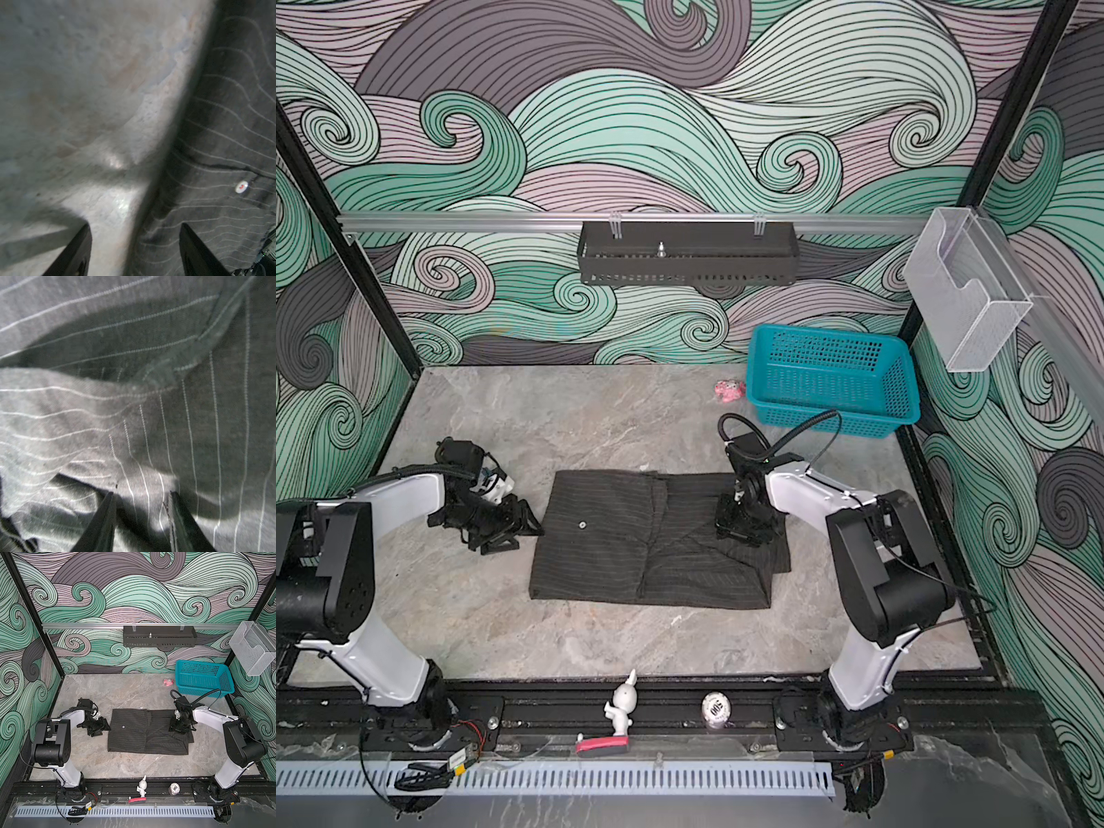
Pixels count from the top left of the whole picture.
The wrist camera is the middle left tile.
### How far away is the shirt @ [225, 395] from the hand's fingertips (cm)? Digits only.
7

